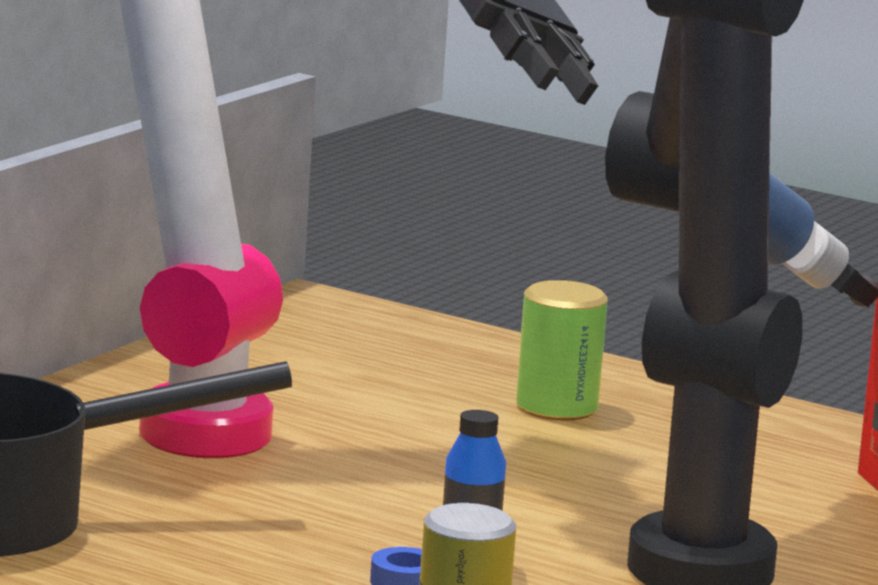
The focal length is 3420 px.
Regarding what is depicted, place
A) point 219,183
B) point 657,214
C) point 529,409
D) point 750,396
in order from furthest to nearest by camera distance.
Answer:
point 657,214, point 529,409, point 219,183, point 750,396

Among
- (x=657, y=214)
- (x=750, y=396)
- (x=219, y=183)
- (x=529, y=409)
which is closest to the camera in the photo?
(x=750, y=396)

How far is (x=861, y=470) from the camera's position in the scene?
2.943m

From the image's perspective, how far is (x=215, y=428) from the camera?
286.7 centimetres

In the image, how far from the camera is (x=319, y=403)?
3035 mm

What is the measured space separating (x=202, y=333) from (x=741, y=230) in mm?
516

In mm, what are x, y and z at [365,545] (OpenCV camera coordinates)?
(-58, 200, 2709)

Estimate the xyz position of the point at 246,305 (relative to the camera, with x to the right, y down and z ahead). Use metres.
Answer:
(-0.161, 0.011, 2.861)

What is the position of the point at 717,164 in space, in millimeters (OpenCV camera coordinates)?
(207, -95, 2540)

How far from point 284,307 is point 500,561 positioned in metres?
0.920

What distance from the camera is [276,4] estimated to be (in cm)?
742.1

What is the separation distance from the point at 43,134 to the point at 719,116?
14.520 ft

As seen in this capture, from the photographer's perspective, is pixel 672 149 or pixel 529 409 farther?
pixel 529 409

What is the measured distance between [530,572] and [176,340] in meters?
0.389

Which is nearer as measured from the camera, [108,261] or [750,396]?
[750,396]

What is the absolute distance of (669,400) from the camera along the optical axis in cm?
310.8

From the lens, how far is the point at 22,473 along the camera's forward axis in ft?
8.595

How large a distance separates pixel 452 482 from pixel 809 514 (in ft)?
1.161

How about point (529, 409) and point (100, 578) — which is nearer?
point (100, 578)

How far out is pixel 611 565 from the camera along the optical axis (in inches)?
106.41

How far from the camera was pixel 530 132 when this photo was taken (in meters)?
7.842

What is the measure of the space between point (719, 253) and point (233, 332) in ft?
1.558

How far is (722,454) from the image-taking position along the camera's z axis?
8.639 ft
